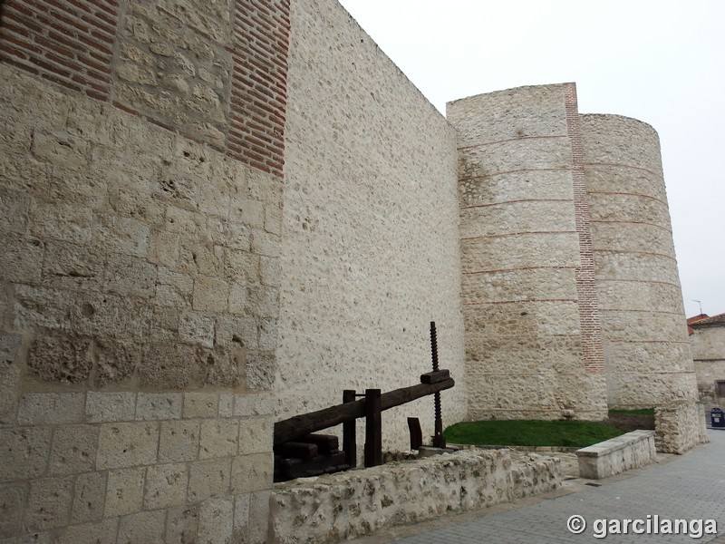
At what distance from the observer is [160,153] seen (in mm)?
2764

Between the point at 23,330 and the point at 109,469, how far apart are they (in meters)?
0.75

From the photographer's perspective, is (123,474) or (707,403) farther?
(707,403)

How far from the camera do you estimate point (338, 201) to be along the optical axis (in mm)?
7867

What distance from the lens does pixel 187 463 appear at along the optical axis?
2650mm

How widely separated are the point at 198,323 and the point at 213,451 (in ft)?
2.33

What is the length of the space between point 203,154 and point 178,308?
3.05ft

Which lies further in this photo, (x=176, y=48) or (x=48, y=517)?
(x=176, y=48)

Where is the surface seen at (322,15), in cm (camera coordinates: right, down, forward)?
(-64, -409, 804)

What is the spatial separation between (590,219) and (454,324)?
5.00 metres

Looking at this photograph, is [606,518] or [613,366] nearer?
[606,518]

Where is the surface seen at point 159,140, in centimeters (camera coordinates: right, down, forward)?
(-112, -73, 277)

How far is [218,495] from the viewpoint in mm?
2770

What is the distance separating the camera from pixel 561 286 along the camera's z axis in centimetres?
1238

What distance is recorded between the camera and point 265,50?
3469 mm

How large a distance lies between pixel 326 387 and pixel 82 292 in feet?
16.2

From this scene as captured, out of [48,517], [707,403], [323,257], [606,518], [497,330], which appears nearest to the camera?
[48,517]

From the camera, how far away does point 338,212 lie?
7.82m

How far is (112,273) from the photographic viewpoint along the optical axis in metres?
2.47

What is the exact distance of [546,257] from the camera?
41.4ft

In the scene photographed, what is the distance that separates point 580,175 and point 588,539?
10.9 meters

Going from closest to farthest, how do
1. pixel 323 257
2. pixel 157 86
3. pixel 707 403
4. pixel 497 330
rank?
pixel 157 86
pixel 323 257
pixel 497 330
pixel 707 403

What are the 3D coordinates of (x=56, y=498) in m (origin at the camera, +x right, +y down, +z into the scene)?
(-1.32, 0.97, 2.16)
